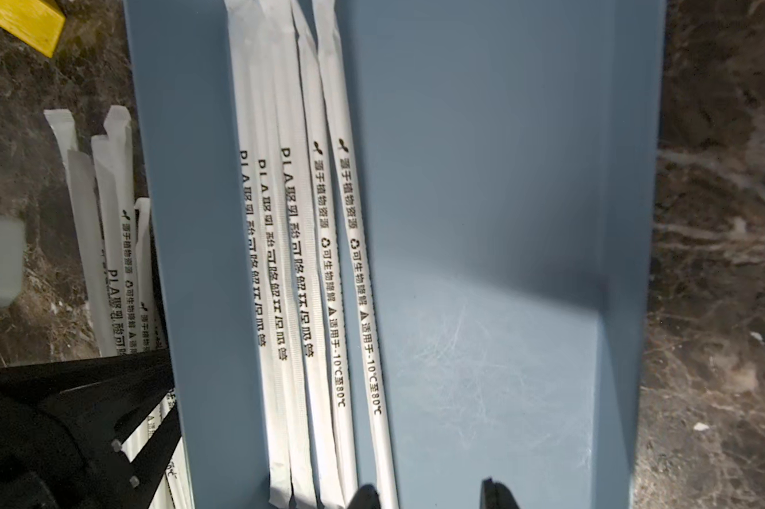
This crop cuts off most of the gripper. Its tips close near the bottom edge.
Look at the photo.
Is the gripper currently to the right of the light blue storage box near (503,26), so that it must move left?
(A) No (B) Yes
(A)
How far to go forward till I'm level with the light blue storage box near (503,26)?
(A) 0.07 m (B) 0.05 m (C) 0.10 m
(C)
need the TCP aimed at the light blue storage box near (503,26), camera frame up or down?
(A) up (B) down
(A)
